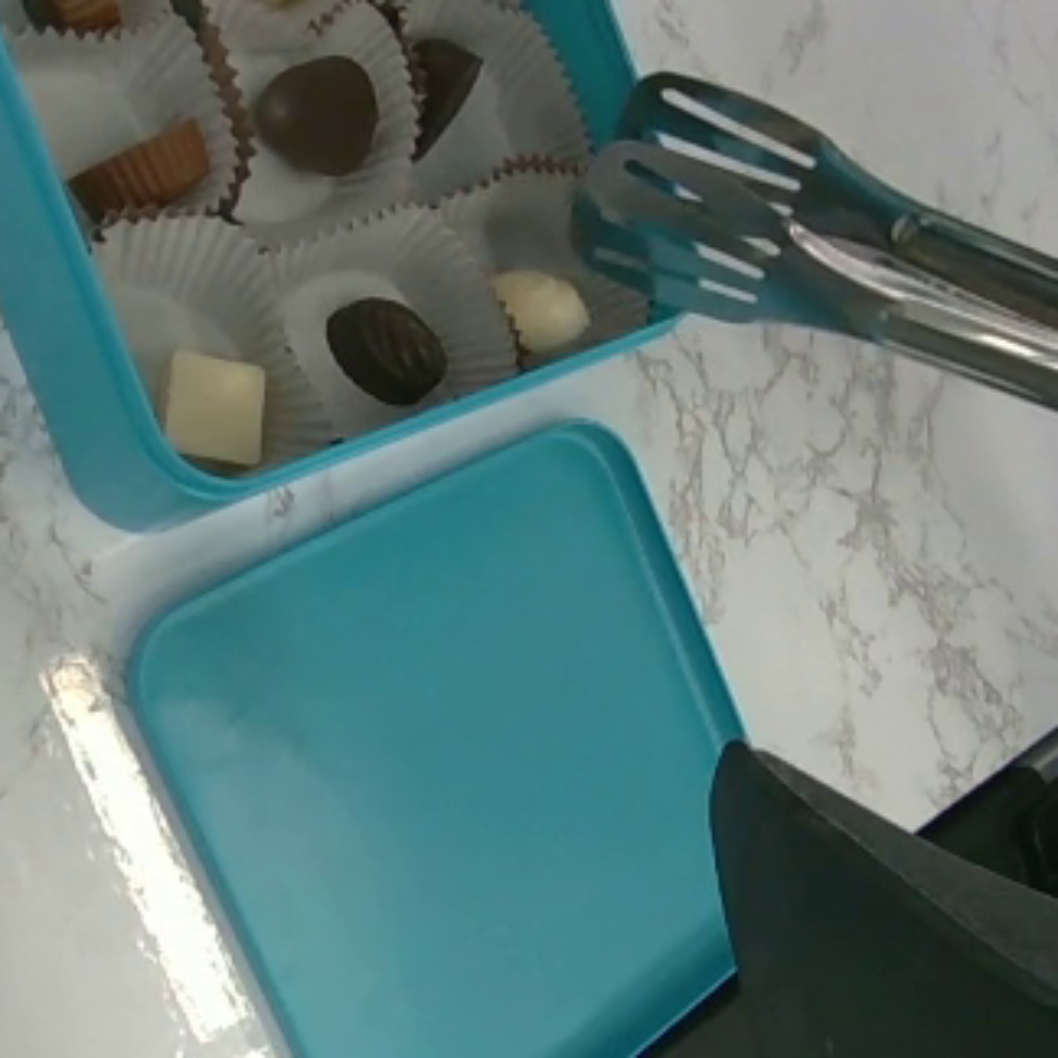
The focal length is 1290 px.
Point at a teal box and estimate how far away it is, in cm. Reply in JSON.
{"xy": [122, 465], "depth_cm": 30.2}
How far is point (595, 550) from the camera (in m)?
0.418
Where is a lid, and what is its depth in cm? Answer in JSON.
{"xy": [442, 729], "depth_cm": 38.4}
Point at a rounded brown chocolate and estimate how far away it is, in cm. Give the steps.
Location: (318, 109)
Edges: (315, 60), (315, 171)
Size in the image = 171 − 60 = 111 px
True size ≈ 3.0 cm
Depth = focal length × true size ÷ size in the image = 1290 × 3.0 ÷ 111 = 34.9 cm
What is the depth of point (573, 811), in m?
0.405
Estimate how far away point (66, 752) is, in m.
0.329
